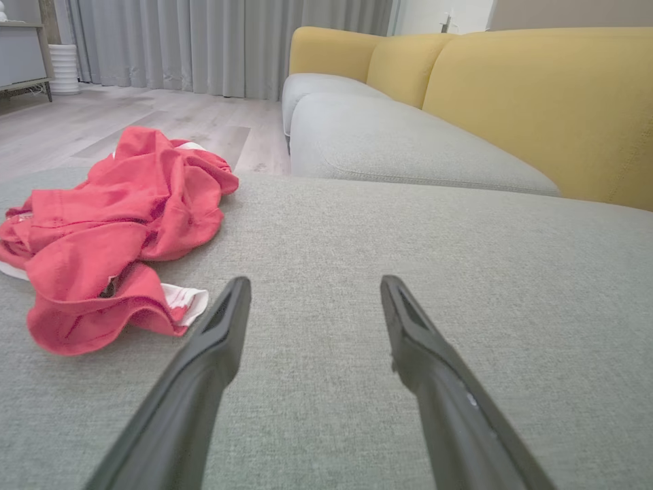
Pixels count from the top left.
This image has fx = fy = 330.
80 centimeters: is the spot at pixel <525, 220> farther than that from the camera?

No.

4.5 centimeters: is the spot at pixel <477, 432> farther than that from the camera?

Yes.

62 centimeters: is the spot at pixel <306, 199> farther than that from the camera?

No.

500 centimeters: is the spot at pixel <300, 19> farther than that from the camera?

No.

